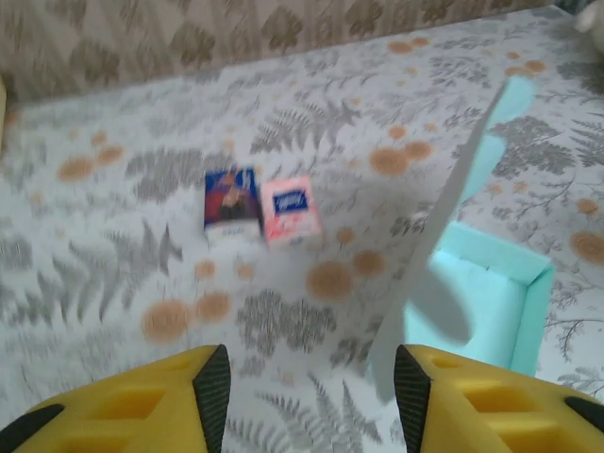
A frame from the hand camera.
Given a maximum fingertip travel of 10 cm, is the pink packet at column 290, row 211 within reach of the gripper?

Nope.

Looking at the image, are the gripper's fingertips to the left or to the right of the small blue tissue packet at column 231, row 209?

right

